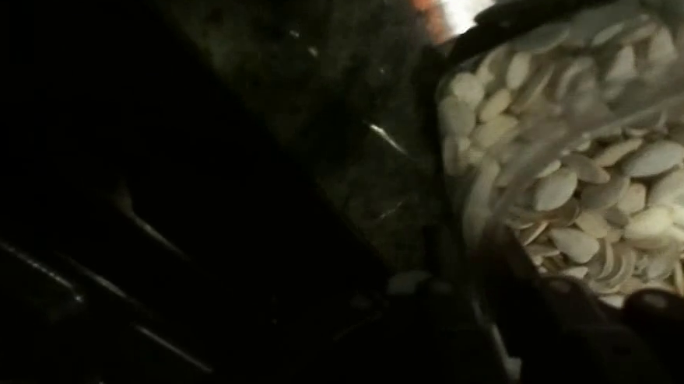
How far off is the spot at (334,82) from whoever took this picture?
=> 19 cm
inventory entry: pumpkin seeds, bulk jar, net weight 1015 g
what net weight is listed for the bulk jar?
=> 1015 g
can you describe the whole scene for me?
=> it's a dark, blurry view with a clear container of pale, flat seeds on the right. the left side is mostly black with a few thin bright streaks, and there's a mottled dark surface in between. a small bright patch with some orange shows at the top.
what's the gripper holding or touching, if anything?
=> seems to be a clear container of seeds
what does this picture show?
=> a dim close-up of a clear container full of pale, flat seeds next to a dark surface.
